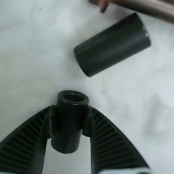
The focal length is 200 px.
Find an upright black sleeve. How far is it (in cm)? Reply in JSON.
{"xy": [69, 130], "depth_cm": 13.0}
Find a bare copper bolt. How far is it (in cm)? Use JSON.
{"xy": [149, 6], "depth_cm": 10.4}
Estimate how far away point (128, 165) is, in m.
0.088
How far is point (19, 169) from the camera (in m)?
0.086
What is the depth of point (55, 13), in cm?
12.2
